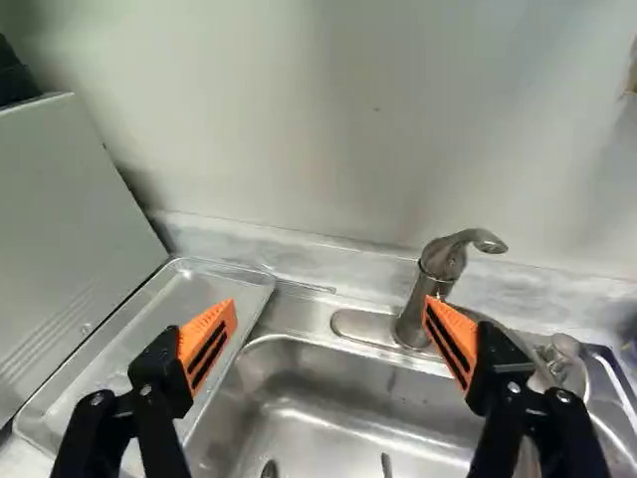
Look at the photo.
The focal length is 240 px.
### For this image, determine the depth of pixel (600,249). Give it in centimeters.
32.4 centimeters.

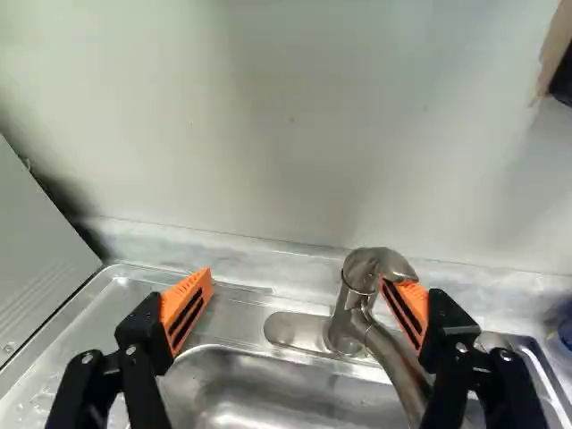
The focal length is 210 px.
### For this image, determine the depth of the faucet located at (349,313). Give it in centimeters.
25.4 centimeters.

